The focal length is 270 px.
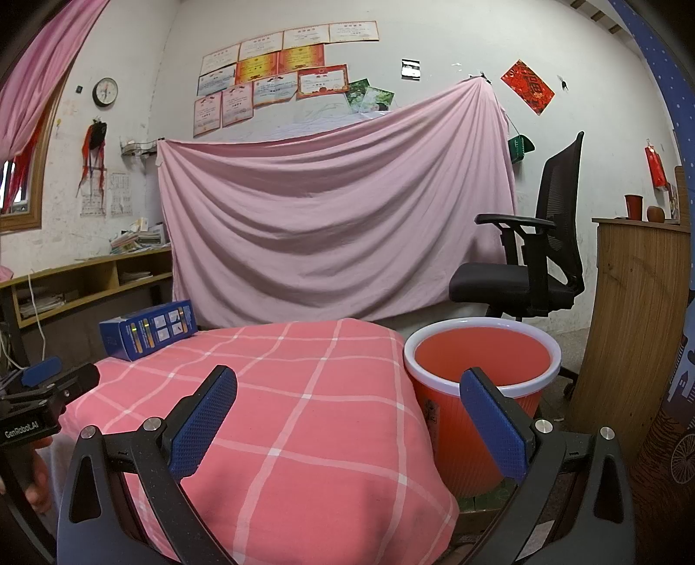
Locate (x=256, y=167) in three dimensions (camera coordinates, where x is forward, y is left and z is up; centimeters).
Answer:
(115.0, 43.3, 59.7)

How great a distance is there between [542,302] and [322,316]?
3.094 ft

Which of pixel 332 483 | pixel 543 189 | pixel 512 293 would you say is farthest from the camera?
pixel 543 189

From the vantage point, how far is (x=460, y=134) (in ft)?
3.52

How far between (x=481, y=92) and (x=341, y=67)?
763 millimetres

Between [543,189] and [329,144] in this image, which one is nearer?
[543,189]

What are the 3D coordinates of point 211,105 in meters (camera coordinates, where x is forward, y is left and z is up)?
(1.144, 0.786, 1.084)

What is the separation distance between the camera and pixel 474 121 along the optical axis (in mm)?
1039

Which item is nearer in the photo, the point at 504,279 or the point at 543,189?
the point at 504,279

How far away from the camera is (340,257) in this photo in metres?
1.22

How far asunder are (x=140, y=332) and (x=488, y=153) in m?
1.49

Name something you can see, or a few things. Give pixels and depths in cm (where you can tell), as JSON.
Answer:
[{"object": "box", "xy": [147, 330], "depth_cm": 38.9}, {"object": "wooden cabinet", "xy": [630, 313]}, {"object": "black office chair", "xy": [538, 261], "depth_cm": 55.5}]

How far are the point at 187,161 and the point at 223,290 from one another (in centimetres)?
75.0

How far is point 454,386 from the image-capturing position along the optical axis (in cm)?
29.9

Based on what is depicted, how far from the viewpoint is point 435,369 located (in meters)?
0.49

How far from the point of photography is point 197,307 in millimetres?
1241

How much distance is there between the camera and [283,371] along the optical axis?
13.23 inches

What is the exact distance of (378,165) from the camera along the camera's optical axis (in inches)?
45.13
